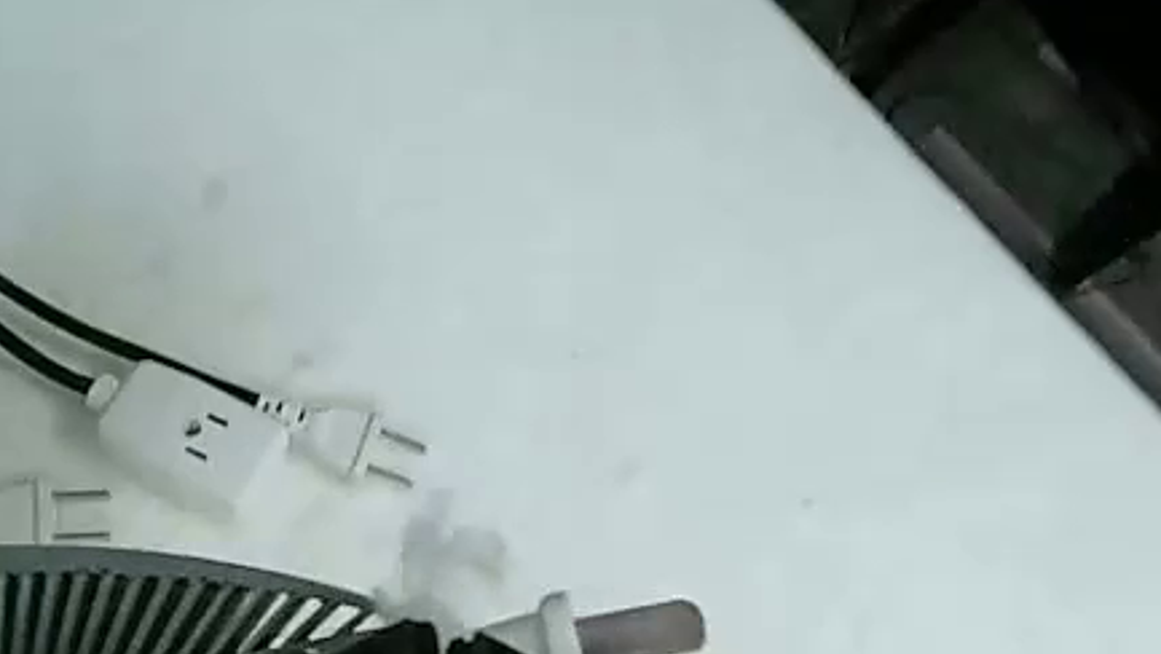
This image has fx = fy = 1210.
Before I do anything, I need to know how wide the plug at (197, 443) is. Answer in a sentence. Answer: The breadth of the plug at (197, 443) is about 3.3 centimetres.
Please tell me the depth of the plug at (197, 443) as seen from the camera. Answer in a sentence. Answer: The camera is separated from the plug at (197, 443) by 34.7 centimetres.
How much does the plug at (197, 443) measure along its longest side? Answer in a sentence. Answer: The longest visible dimension of the plug at (197, 443) is 5.6 centimetres.
